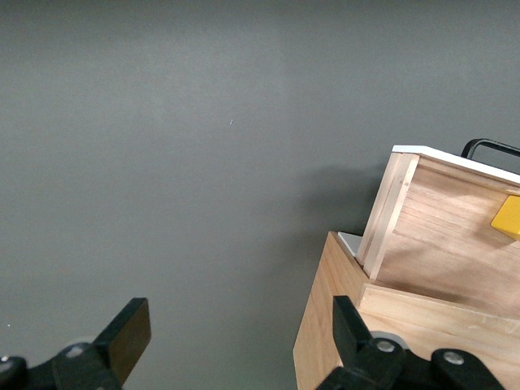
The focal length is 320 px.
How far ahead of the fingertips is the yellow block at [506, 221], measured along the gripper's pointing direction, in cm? Looks like 24cm.
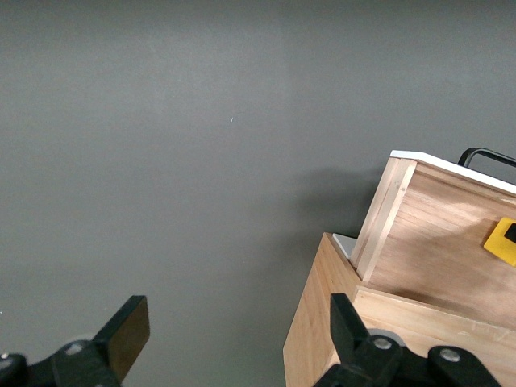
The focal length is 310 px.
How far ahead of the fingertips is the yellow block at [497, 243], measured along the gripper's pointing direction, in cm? Looks like 25cm.
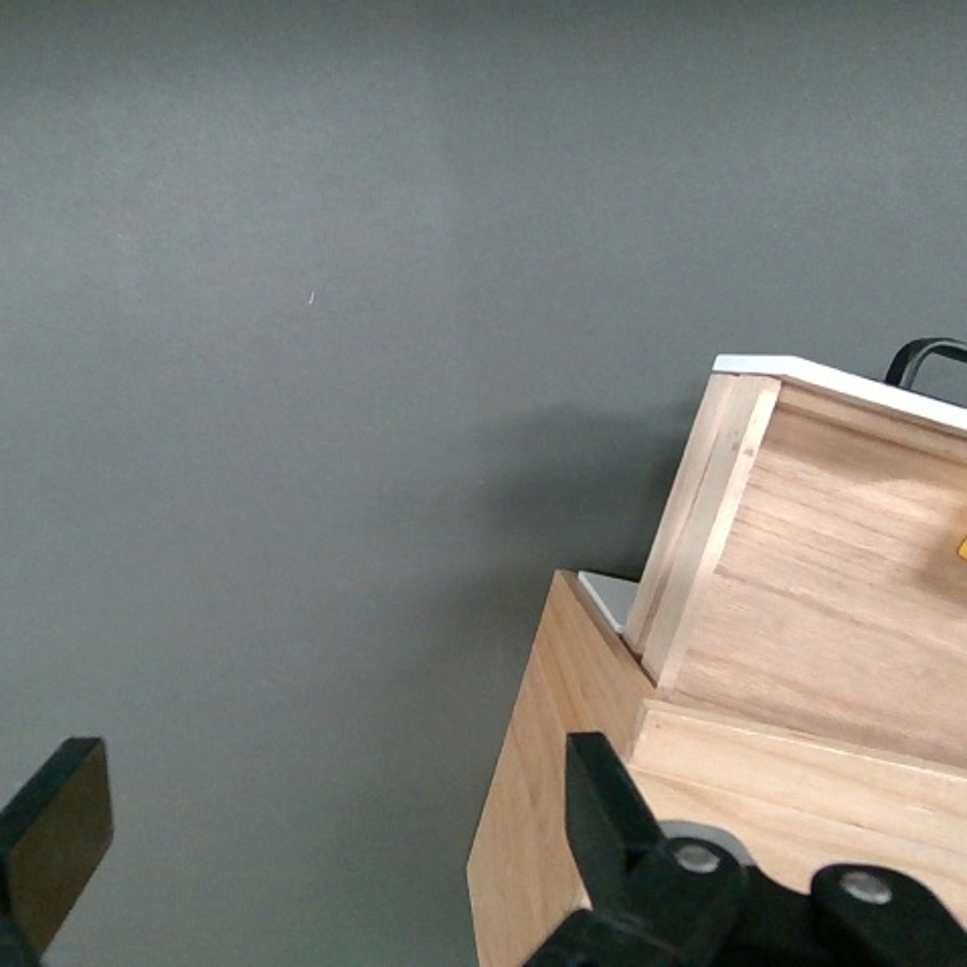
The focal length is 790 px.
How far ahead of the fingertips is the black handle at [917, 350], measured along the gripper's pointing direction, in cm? Looks like 23cm.
